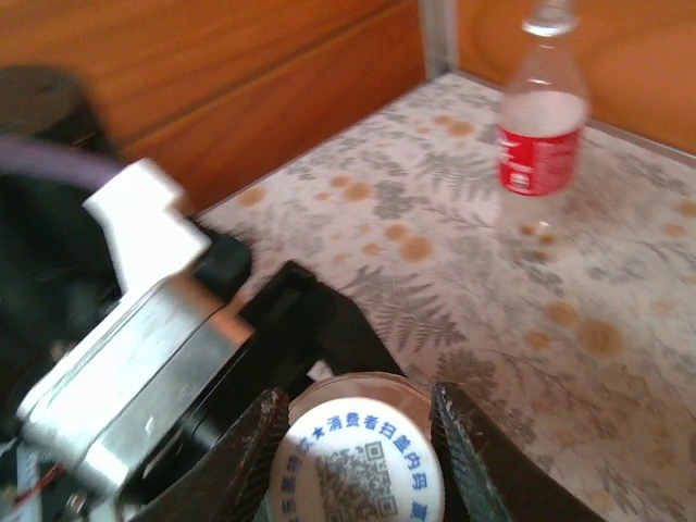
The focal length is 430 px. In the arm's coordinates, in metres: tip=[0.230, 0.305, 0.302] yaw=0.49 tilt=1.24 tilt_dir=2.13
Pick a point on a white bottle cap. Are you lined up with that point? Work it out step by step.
White bottle cap: pixel (355, 463)
Where the gripper would land if it went straight down: (358, 406)
Gap right in the picture ≈ 0.002 m
Gap up in the picture ≈ -0.017 m
Picture right, in the arm's axes = (cos(yaw), sin(yaw)) = (cos(0.49), sin(0.49)) = (0.882, 0.471)
Picture up, in the arm's axes = (-sin(yaw), cos(yaw)) = (-0.471, 0.882)
Move = gap right × picture right + gap up × picture up = 0.002 × (0.882, 0.471) + (-0.017) × (-0.471, 0.882) = (0.010, -0.014) m
Target = tip + move = (0.230, 0.305) + (0.010, -0.014) = (0.240, 0.291) m
Length of the move = √(0.010² + (-0.014)²) = 0.017 m
Lined up (within 0.02 m)? 0.017 < 0.02, so yes
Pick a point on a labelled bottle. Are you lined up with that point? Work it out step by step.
Labelled bottle: pixel (542, 120)
Where the gripper would land if it went straight down: (358, 406)
Gap right in the picture ≈ 0.134 m
Gap up in the picture ≈ 0.273 m
Picture right, in the arm's axes = (cos(yaw), sin(yaw)) = (cos(0.49), sin(0.49)) = (0.882, 0.471)
Picture up, in the arm's axes = (-sin(yaw), cos(yaw)) = (-0.471, 0.882)
Move = gap right × picture right + gap up × picture up = 0.134 × (0.882, 0.471) + 0.273 × (-0.471, 0.882) = (-0.010, 0.304) m
Target = tip + move = (0.230, 0.305) + (-0.010, 0.304) = (0.220, 0.609) m
Length of the move = √((-0.010)² + 0.304²) = 0.304 m
Lined up (within 0.02 m)? 0.304 ≥ 0.02, so no
